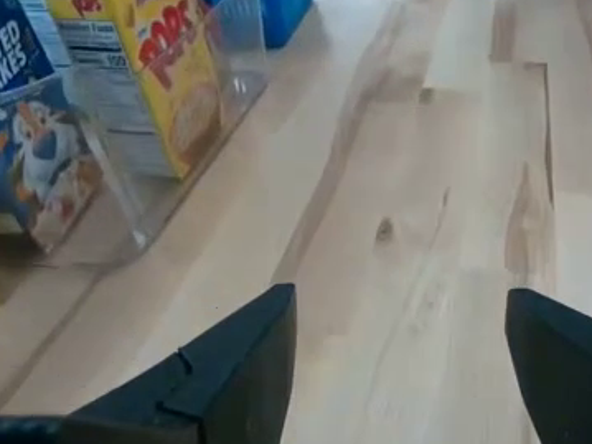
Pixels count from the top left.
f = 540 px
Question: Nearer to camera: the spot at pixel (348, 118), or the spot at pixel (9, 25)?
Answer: the spot at pixel (9, 25)

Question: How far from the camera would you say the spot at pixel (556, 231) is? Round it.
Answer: approximately 25 centimeters

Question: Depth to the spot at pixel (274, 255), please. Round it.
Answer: approximately 28 centimeters

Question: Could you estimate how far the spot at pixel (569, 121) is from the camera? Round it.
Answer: approximately 32 centimeters

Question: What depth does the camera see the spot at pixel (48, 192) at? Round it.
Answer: approximately 30 centimeters

